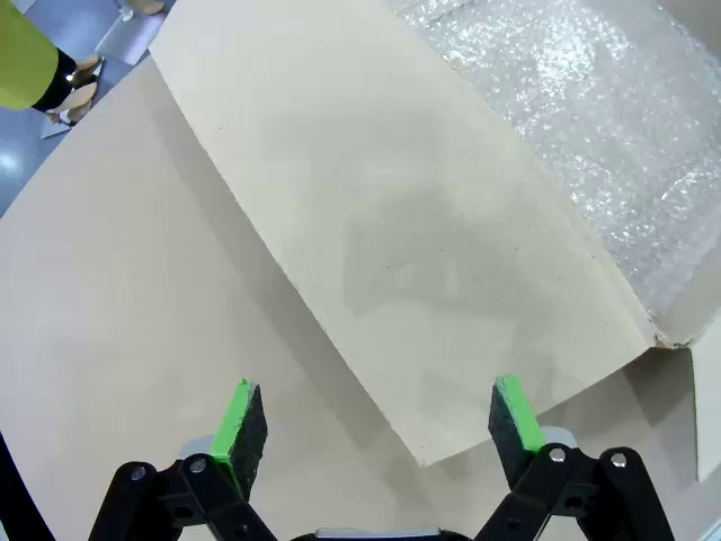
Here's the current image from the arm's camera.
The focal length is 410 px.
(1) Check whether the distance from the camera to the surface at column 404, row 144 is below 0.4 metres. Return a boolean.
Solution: True
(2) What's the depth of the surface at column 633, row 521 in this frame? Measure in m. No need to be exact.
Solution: I'd estimate 0.07 metres.
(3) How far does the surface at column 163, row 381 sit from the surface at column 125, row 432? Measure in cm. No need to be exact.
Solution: Estimated: 6 centimetres.
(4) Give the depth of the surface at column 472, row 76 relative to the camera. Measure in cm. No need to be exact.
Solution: 24 centimetres or so.
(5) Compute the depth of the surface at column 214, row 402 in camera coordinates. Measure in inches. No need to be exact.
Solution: Somewhere near 10 inches.
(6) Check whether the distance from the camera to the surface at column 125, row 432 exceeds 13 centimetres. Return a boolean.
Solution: True
